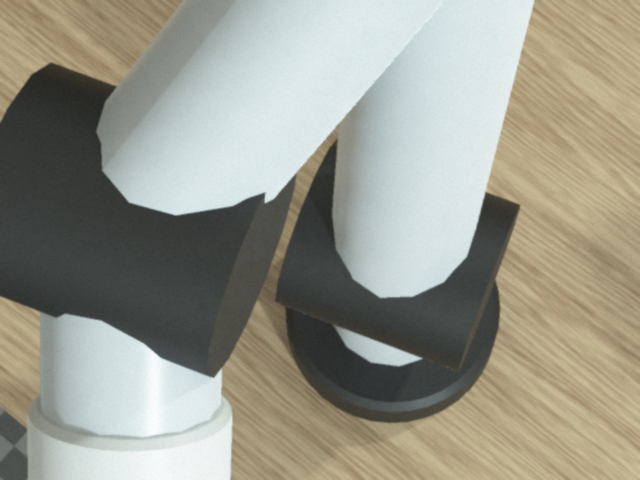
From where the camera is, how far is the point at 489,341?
1.02m

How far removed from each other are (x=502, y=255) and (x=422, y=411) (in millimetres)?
115

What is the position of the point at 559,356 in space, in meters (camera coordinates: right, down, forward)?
(0.128, 0.062, 1.056)

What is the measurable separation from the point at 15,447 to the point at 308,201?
0.98 meters

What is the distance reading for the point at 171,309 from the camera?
66.4 centimetres

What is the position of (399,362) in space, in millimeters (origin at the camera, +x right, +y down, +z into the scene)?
(41, 63, 1011)

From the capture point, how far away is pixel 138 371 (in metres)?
0.69

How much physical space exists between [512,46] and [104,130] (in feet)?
0.49

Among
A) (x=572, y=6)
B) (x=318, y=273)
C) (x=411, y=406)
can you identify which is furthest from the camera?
(x=572, y=6)

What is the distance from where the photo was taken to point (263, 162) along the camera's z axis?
64.8cm

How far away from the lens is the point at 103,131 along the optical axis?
2.189 ft

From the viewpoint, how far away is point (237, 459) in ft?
3.41

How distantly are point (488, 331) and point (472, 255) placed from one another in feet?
0.42

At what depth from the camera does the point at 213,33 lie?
62.9 centimetres

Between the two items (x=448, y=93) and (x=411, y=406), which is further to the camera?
(x=411, y=406)

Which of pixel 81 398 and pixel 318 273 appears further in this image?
pixel 318 273

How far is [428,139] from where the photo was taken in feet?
2.45

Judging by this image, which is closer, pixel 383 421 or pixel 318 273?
pixel 318 273

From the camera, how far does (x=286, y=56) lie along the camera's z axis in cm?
62.0

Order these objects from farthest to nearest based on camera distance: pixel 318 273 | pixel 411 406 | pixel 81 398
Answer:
pixel 411 406
pixel 318 273
pixel 81 398

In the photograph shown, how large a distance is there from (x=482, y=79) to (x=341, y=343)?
1.102 ft

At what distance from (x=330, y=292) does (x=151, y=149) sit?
0.912 feet

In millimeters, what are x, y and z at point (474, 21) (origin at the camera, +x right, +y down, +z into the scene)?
(52, -73, 663)
